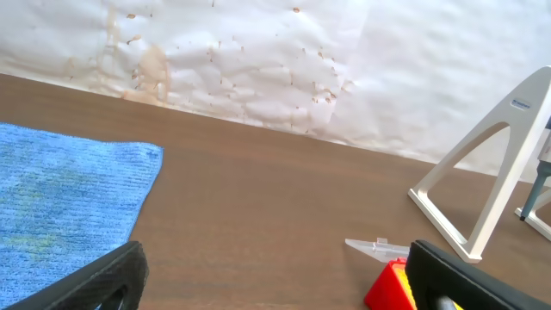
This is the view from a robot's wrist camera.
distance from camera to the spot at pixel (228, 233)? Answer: 33.4 cm
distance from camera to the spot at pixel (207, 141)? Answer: 51.1 cm
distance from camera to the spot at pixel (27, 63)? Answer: 51.7 cm
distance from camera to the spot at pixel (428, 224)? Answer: 47.7 cm
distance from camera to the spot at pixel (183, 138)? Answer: 49.6 cm
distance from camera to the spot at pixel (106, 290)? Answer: 8.0 cm
